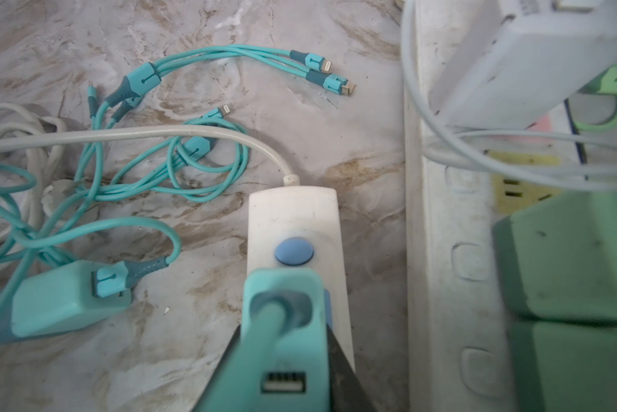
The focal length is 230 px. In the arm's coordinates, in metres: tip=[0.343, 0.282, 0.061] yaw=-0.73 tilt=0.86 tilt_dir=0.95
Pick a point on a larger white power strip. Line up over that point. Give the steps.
Larger white power strip: at (531, 52)
Spot straight below the gripper: (284, 336)
Offset right in the picture ≈ 0.102 m
Offset up in the picture ≈ 0.098 m
Picture right, in the arm's axes = (cos(yaw), sin(yaw)) = (cos(-0.73), sin(-0.73)) = (0.745, -0.667)
Picture up, in the arm's axes = (-sin(yaw), cos(yaw)) = (0.667, 0.745)
Move = offset right × picture right + offset up × picture up = 0.102 × (0.745, -0.667) + 0.098 × (0.667, 0.745) = (0.141, 0.005) m
Goal = tip + move = (0.343, 0.282) + (0.141, 0.005) = (0.484, 0.287) m
Distance to move = √(0.141² + 0.005²) = 0.141 m
Lined up before the move (within 0.02 m)? 0.141 ≥ 0.02, so no
